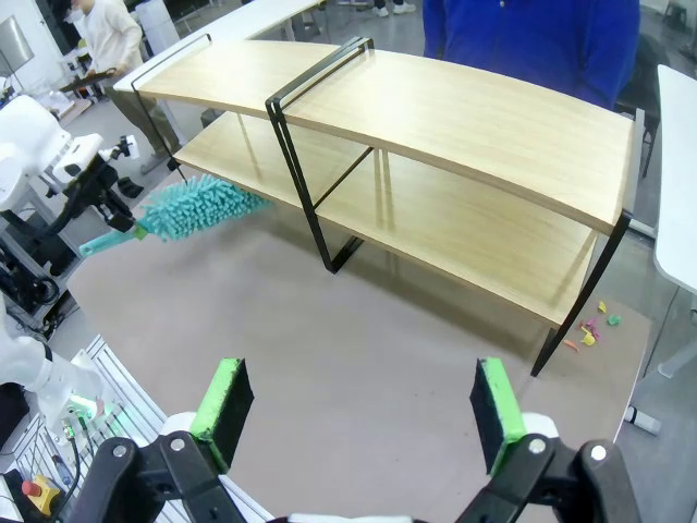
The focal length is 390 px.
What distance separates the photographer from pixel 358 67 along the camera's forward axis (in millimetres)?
506

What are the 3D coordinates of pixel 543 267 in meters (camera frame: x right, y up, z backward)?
(0.259, 0.002, -0.479)

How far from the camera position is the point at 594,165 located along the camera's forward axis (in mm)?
337

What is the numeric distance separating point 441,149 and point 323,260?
415 mm

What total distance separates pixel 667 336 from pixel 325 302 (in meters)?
1.536

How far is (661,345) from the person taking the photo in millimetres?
1255

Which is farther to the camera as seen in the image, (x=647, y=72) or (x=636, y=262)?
(x=647, y=72)

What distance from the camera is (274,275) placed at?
29.54 inches

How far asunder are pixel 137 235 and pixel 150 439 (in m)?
0.433

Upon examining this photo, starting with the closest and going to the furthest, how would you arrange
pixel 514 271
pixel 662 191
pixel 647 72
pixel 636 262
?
pixel 514 271 < pixel 662 191 < pixel 636 262 < pixel 647 72

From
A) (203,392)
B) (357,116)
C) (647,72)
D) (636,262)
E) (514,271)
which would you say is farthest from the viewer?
(647,72)

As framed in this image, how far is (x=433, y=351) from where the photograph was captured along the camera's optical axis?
609 millimetres

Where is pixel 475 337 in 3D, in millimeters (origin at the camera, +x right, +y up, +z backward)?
(205, -110, -609)

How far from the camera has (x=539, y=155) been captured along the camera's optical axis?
1.156 feet

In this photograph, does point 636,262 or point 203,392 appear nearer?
point 203,392

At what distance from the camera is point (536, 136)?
0.368 m

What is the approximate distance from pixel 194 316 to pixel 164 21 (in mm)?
2756

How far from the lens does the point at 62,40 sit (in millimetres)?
3269

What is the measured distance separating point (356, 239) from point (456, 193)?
9.67 inches

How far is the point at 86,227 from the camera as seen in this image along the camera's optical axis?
2.042m

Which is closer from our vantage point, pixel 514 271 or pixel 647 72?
pixel 514 271

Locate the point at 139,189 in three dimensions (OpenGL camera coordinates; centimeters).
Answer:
(-126.2, 48.3, -211.0)

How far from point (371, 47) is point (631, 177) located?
16.43 inches
